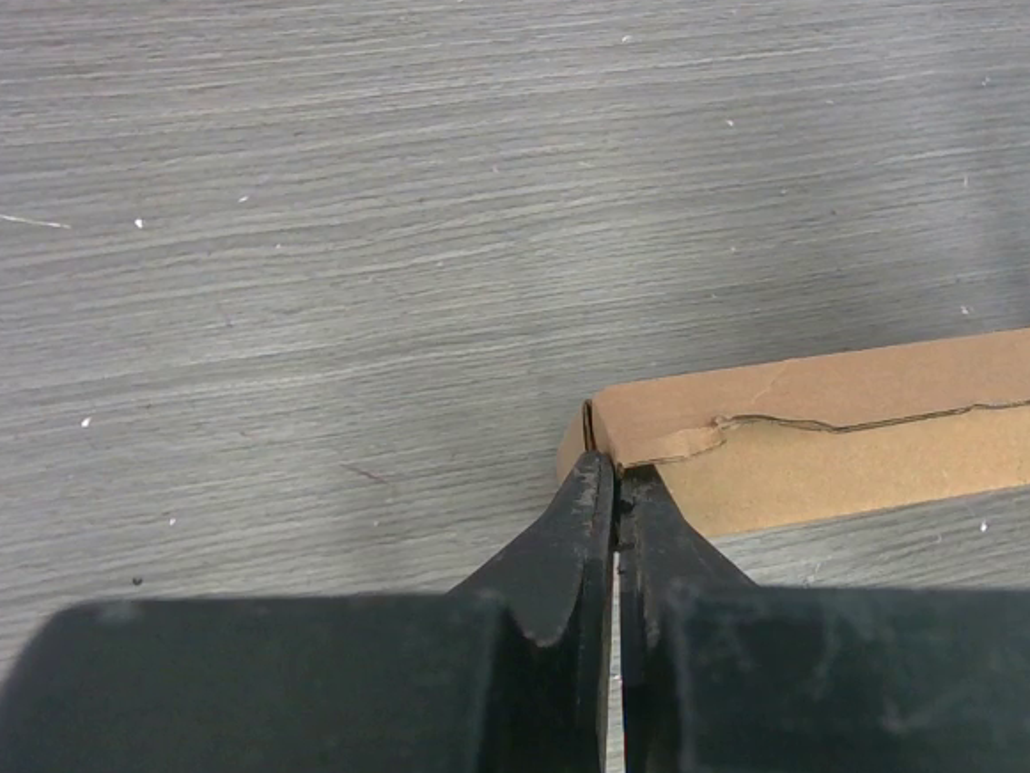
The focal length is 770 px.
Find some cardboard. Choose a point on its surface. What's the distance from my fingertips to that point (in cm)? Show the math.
Where the fingertips would meet: pixel (614, 481), depth ≈ 14.9 cm
Cardboard: pixel (828, 437), depth ≈ 15.3 cm
Ahead = object depth - fingertip depth = 15.3 - 14.9 = 0.4 cm
Right of the fingertips ≈ 4.3 cm
Down from the fingertips ≈ -0.8 cm
Distance = √(ahead² + right² + down²) = √(0.4² + 4.3² + (-0.8)²) = 4.4 cm
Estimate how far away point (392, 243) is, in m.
0.284
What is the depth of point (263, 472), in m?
0.267
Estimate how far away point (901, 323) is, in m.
0.306
